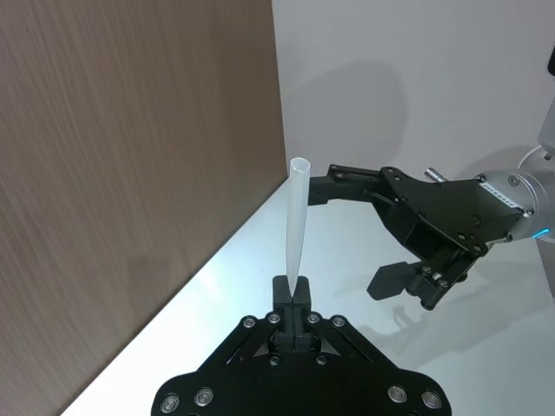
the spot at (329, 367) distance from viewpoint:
12.8 cm
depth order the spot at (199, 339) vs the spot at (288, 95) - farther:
the spot at (288, 95)
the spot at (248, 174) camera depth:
69.3 cm
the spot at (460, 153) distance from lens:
62.3 cm
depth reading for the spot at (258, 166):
72.4 cm
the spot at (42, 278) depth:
34.0 cm
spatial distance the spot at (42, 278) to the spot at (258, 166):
45.8 cm
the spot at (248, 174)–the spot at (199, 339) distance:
34.3 cm
